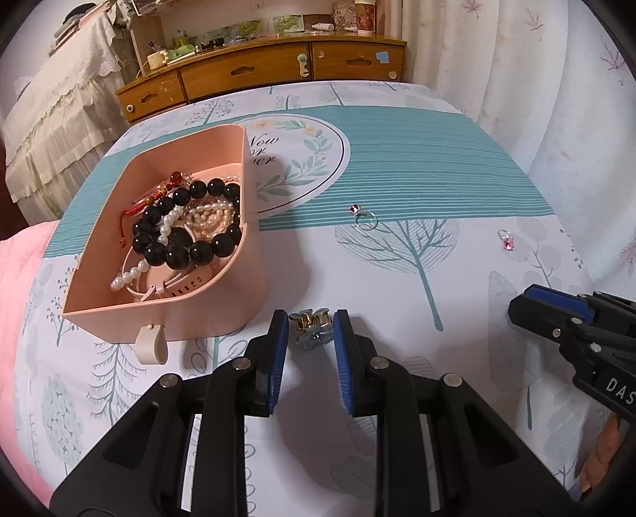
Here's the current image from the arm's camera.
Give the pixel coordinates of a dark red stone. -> (355, 209)
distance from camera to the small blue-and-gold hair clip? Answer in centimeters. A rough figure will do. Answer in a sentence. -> The camera sees the small blue-and-gold hair clip at a depth of 14 cm.
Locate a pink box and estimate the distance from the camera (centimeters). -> (254, 278), 14 cm
